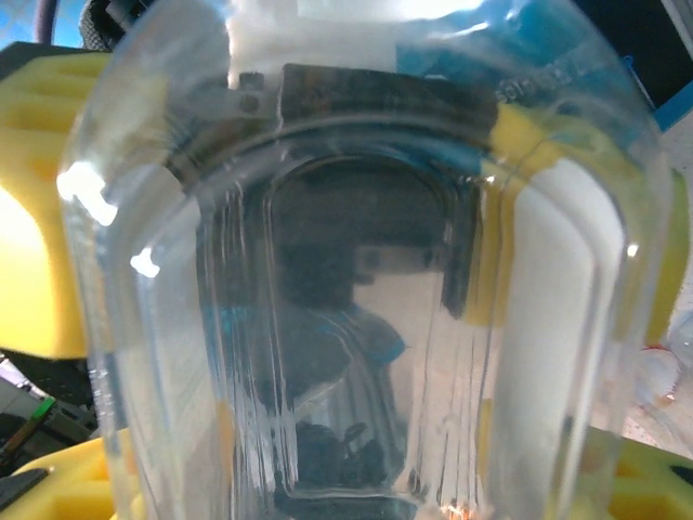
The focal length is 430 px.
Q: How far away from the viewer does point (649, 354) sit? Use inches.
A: about 15.8 in
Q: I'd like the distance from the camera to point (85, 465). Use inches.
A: about 2.5 in
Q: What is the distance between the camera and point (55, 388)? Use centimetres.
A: about 37.5 cm
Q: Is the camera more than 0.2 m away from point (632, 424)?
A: yep
